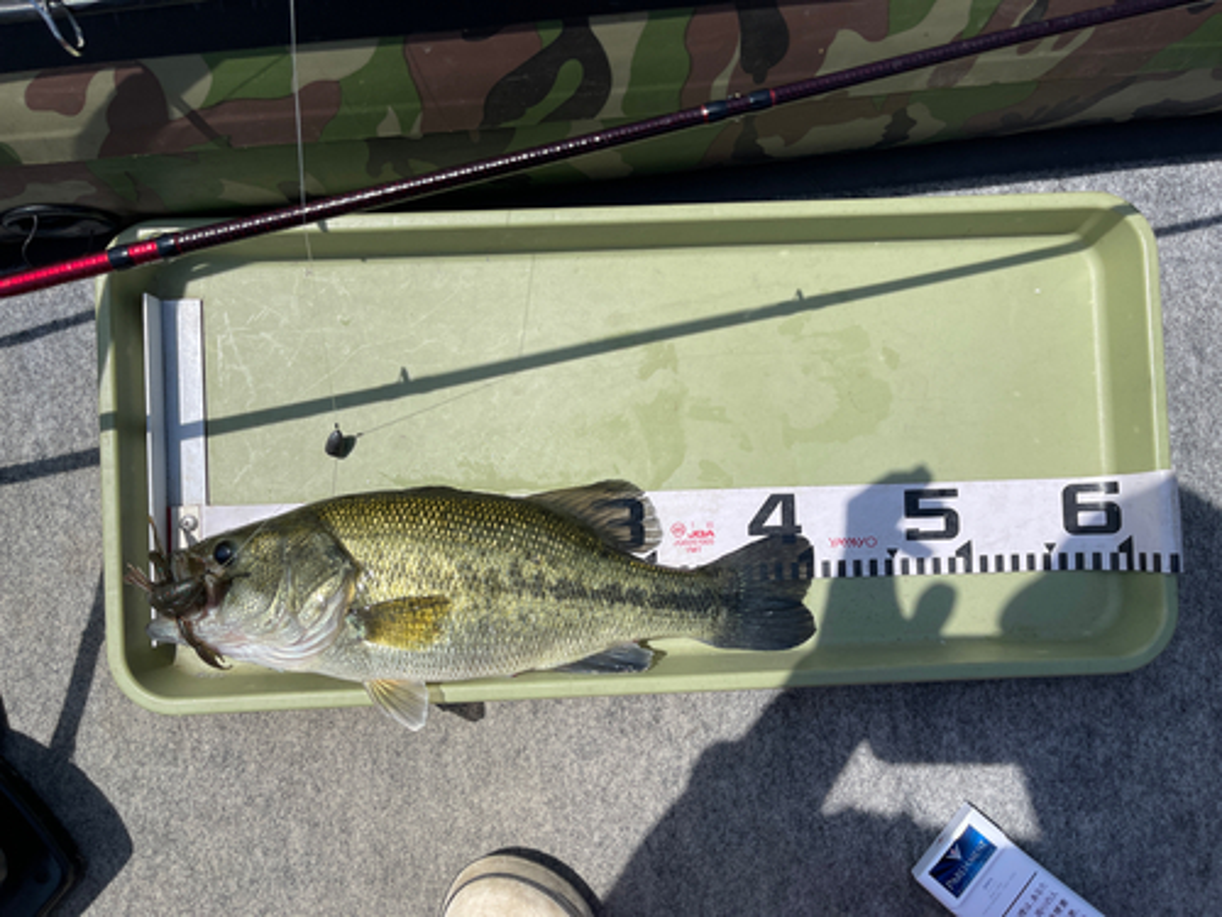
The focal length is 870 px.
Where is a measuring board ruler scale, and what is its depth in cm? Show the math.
Position in the image: (761, 509)
Edge pixels: (152, 429), (1179, 553)
Apparent span = √((1179 - 152)² + (553 - 429)²) = 1034 px
Real span ≈ 65.0 cm
Distance from the camera = focal length × real span / apparent span = 870 × 65.0 / 1034 = 54.7 cm
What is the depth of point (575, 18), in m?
0.45
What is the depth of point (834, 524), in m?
0.55
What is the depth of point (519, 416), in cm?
55.3
